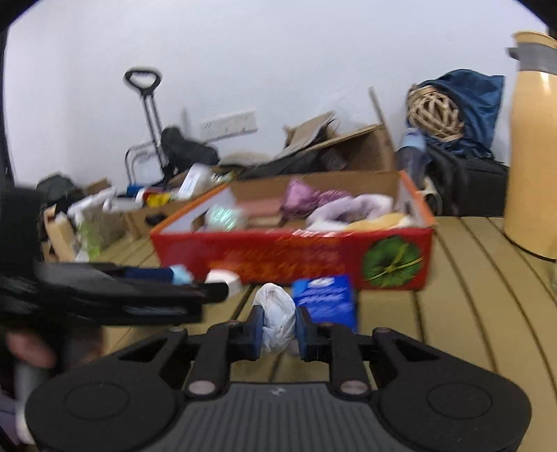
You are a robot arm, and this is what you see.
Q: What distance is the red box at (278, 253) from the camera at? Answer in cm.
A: 25.4 centimeters
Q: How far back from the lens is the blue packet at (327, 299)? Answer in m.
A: 0.210 meters
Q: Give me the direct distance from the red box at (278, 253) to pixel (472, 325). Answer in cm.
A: 19.9 centimeters
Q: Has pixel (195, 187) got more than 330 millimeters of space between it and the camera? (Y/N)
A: Y
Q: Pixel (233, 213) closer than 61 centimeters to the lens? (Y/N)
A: Y
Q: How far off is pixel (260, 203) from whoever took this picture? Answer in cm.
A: 46.0 centimeters
